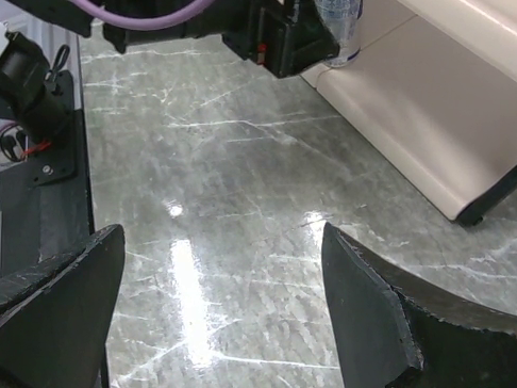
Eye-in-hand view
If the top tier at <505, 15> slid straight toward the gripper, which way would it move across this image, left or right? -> left
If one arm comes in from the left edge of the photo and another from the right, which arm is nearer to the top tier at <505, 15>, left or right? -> right
